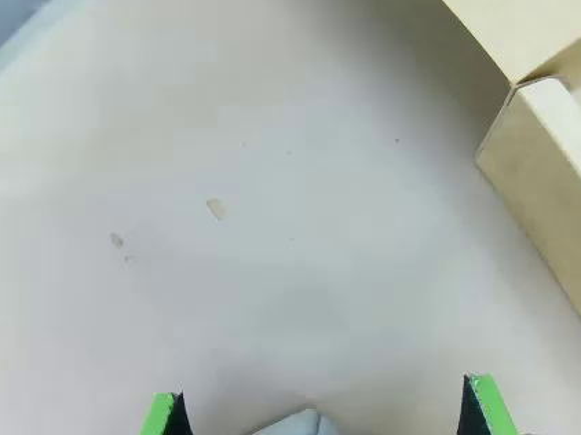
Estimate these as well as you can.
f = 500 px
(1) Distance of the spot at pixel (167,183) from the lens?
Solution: It's roughly 26.9 cm from the lens.
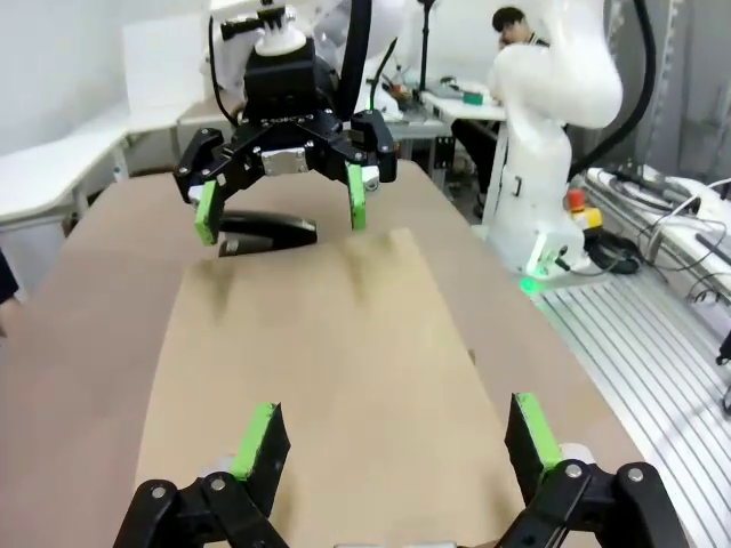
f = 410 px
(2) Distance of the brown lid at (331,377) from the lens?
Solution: It's roughly 22.1 cm from the lens.
